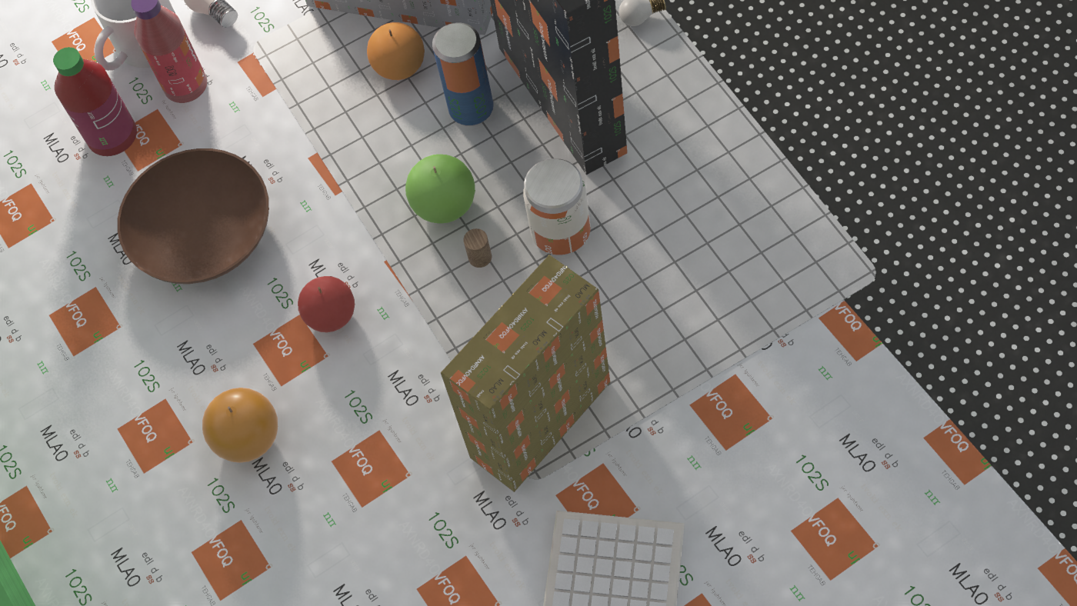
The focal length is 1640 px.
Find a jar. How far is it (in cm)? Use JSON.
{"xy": [556, 206], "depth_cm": 171.7}
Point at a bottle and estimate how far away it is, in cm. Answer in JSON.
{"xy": [168, 51], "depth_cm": 186.3}
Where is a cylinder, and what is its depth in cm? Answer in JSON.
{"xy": [477, 248], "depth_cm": 177.5}
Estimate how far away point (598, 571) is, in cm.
162.5
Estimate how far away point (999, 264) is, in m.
2.788
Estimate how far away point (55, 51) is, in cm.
200.3
